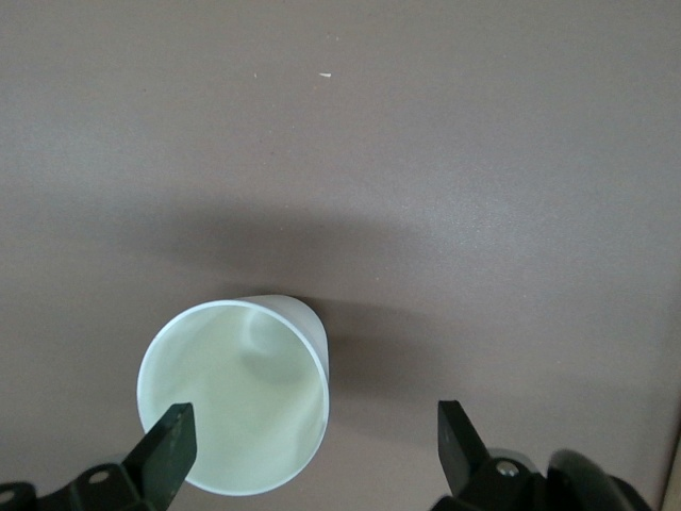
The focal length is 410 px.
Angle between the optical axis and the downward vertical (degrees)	7°
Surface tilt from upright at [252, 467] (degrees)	8°
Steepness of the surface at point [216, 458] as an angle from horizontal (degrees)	79°
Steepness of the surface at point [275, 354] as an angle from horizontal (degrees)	3°
